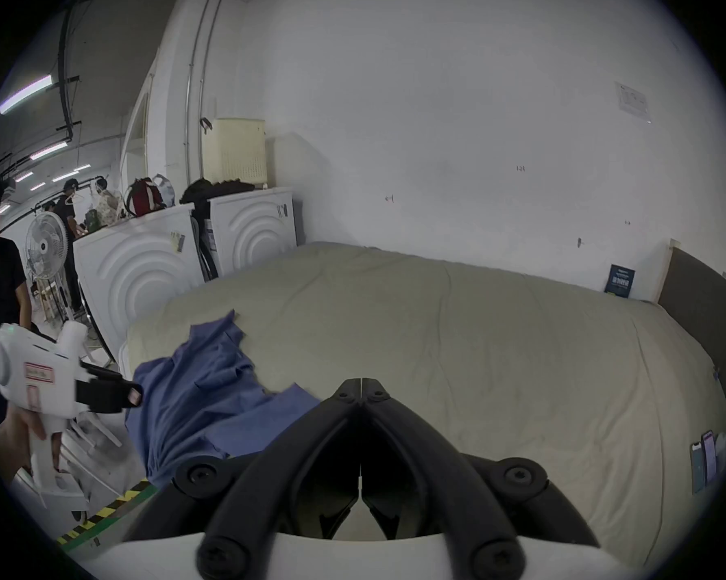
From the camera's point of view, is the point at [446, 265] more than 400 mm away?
Yes

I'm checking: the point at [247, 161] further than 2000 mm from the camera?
No

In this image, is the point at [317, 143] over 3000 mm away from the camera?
No

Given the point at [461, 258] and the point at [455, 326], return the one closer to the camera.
The point at [455, 326]

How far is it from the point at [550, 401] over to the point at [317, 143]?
~1567 mm

